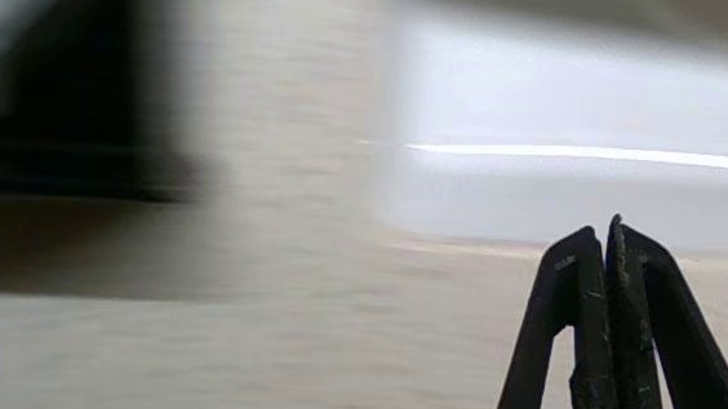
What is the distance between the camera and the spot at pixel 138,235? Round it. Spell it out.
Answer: Twenty-eight centimetres
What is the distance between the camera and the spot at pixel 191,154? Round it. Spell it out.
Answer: Twenty-eight centimetres
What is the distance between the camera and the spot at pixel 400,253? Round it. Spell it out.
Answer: Twenty-eight centimetres
